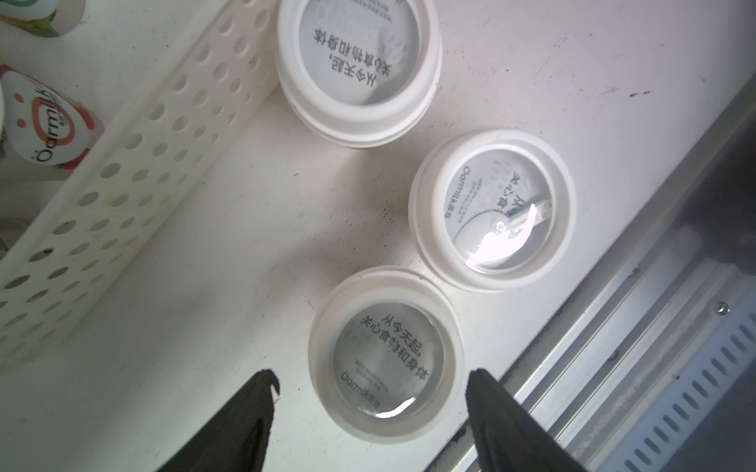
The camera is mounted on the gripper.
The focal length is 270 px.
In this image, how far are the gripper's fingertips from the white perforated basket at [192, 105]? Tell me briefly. About 135 millimeters from the white perforated basket at [192, 105].
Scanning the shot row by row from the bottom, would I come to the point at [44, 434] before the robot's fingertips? Yes.
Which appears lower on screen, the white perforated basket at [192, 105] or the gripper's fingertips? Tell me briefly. The gripper's fingertips are lower in the shot.
